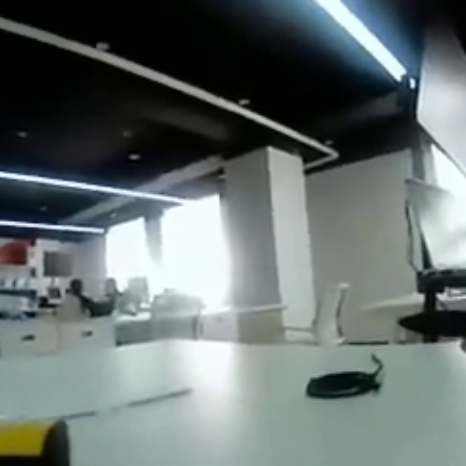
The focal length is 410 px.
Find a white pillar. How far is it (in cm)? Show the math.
Location: (266, 185)
Opposite edges: (228, 242), (308, 235)
Size in pixels = √((308 - 228)² + (242 - 235)²) = 80 px
Physical size ≈ 101.5 cm
Distance from the camera = focal length × physical size / size in pixels = 410 × 101.5 / 80 = 520.2 cm
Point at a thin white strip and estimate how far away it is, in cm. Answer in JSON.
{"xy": [39, 226], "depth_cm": 585.4}
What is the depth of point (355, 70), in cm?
371.3
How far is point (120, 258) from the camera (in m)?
6.48
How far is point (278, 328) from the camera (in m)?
4.28
